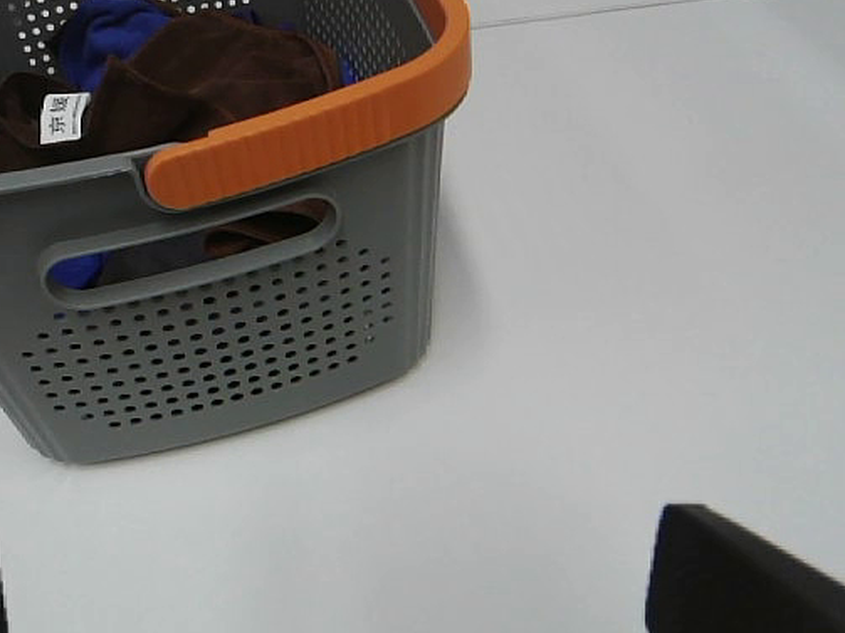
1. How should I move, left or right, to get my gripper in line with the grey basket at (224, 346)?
Should be left.
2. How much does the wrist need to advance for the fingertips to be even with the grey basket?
About 26.0 centimeters, forward only.
